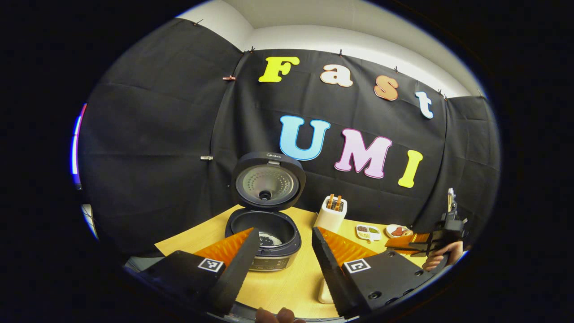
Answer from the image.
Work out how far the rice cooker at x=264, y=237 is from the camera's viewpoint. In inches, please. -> 18.5 in
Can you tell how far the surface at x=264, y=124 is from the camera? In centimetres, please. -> 100.1 cm
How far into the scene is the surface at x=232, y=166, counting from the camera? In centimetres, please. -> 105.8 cm
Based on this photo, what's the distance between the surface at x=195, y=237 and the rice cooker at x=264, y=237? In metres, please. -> 0.283 m
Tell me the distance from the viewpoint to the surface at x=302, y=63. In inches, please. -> 34.6 in
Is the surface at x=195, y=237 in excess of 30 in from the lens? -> no
